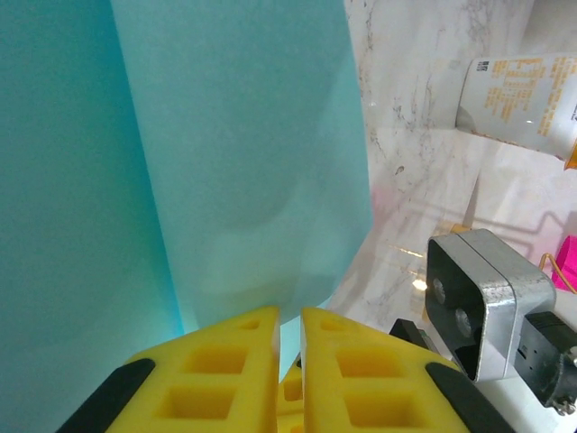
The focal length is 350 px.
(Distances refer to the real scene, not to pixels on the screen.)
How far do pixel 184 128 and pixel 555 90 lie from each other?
30.5 centimetres

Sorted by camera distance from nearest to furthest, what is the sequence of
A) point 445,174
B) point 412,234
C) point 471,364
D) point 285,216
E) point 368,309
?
1. point 285,216
2. point 471,364
3. point 368,309
4. point 412,234
5. point 445,174

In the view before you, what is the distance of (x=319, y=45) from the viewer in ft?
0.261

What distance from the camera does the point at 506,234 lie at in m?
0.590

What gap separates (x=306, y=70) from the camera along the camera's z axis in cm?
8.0

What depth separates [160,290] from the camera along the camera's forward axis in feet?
0.300

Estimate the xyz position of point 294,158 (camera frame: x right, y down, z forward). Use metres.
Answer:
(0.002, -0.014, 0.086)

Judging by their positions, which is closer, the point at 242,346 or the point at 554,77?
the point at 242,346

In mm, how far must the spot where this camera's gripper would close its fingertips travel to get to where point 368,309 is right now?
178

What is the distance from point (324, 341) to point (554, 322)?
0.260 ft

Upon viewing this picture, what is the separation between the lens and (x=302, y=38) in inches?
3.00

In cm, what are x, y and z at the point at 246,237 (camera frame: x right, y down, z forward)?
(-1.0, 0.5, 8.5)

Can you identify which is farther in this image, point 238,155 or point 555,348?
point 555,348

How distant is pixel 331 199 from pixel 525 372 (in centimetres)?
8.5

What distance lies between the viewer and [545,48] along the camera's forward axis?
22.70 inches

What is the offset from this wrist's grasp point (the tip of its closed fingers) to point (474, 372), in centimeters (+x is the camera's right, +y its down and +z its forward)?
(6.4, 2.5, 2.7)

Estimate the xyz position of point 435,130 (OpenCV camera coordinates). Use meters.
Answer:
(0.115, -0.066, 0.272)

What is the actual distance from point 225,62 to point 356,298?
18.8cm

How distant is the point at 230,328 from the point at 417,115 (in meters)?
0.199

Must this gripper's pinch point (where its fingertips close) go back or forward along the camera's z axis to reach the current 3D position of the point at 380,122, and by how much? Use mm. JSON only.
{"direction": "forward", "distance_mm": 84}

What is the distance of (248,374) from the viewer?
0.194 feet

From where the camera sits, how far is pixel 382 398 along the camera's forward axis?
57mm

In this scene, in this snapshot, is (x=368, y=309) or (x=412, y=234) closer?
(x=368, y=309)

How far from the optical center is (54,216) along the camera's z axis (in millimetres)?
65

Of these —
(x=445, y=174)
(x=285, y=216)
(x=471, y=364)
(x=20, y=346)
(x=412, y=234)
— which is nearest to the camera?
(x=20, y=346)

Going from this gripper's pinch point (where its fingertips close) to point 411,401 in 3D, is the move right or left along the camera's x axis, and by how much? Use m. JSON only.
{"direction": "right", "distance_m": 0.019}

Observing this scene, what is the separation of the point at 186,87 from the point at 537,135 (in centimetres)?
31.0
